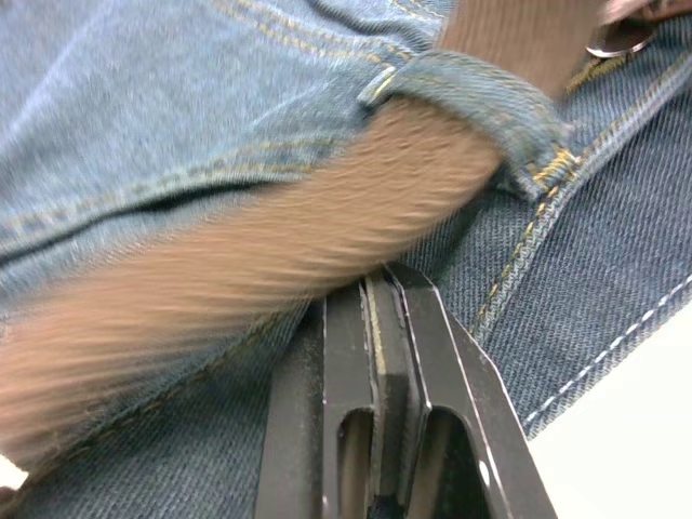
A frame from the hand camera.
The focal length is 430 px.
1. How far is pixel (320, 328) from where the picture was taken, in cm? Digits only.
6
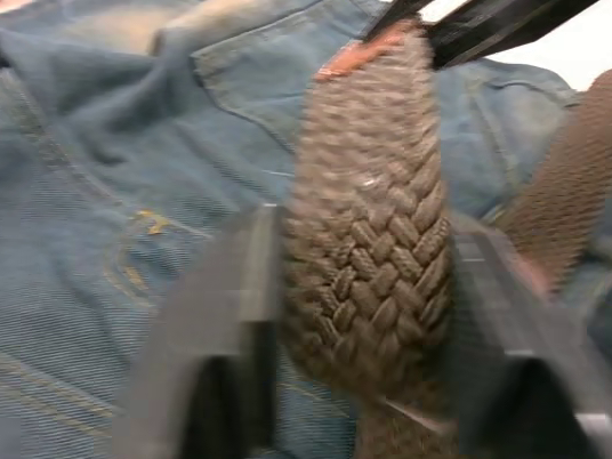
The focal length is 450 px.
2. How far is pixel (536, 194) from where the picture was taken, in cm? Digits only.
20
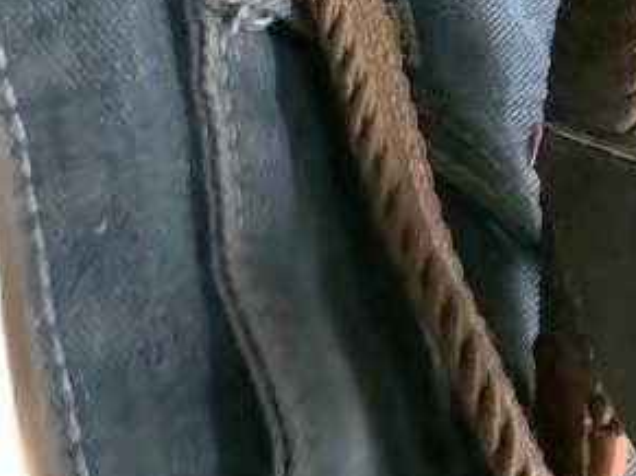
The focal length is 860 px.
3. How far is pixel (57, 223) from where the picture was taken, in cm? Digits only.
10
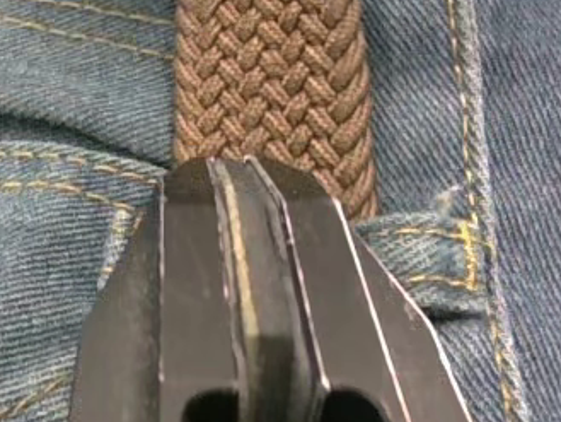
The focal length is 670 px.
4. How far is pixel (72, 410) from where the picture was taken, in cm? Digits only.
6
